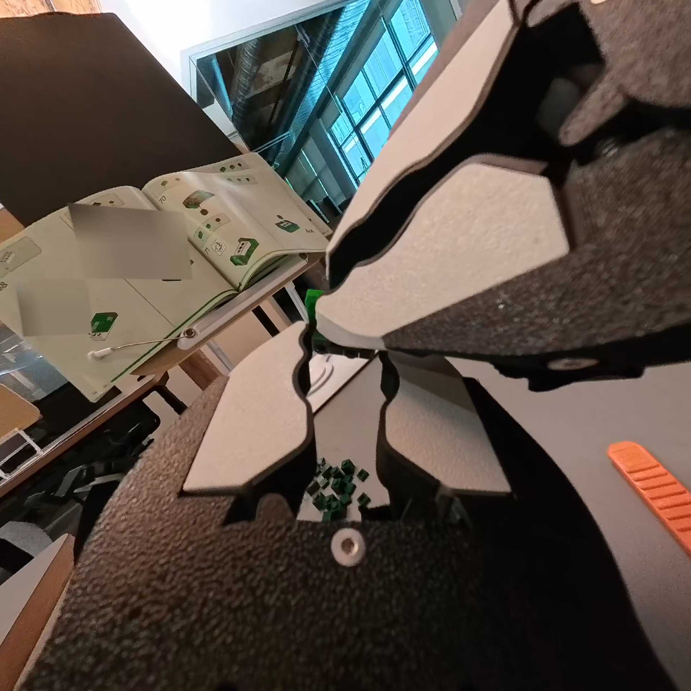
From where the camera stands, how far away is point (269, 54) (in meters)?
3.65

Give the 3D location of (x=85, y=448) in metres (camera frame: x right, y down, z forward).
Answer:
(-1.194, 0.474, 1.333)

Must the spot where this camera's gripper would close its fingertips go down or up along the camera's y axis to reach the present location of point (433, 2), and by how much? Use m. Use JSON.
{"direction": "up", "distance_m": 3.767}

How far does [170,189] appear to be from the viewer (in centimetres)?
35.9

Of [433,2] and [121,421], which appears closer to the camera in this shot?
[121,421]

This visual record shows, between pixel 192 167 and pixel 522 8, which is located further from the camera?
pixel 192 167

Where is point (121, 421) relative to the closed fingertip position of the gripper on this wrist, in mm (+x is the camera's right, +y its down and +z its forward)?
(-1079, 378, 1254)

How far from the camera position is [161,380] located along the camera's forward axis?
1647 mm

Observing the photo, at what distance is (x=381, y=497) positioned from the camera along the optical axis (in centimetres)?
21.2

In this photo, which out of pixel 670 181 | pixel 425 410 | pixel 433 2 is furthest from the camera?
pixel 433 2

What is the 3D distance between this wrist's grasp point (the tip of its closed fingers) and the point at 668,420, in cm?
17.6

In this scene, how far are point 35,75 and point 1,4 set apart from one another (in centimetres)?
355.6

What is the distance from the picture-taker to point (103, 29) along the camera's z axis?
0.41 metres

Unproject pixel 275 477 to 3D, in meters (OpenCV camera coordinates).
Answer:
(-0.016, 0.030, 0.066)

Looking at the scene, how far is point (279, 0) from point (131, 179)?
3.24 meters

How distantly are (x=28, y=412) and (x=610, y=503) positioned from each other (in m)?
1.95

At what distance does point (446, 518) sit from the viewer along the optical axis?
0.07 metres

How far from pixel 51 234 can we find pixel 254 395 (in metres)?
0.37

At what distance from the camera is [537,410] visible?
19.9 cm

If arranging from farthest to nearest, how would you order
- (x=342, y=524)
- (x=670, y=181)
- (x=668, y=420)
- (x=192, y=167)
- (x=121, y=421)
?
(x=121, y=421) → (x=192, y=167) → (x=668, y=420) → (x=342, y=524) → (x=670, y=181)

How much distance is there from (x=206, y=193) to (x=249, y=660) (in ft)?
1.43

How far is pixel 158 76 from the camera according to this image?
1.386ft

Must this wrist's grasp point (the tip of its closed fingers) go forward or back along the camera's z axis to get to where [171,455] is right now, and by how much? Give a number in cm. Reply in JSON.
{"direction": "back", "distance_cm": 7.5}

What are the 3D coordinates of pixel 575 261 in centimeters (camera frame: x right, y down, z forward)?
(3.1, -1.1, 3.9)

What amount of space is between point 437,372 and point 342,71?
620.3 cm

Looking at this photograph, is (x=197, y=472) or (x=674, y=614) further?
(x=674, y=614)

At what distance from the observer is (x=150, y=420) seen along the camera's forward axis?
6.922ft
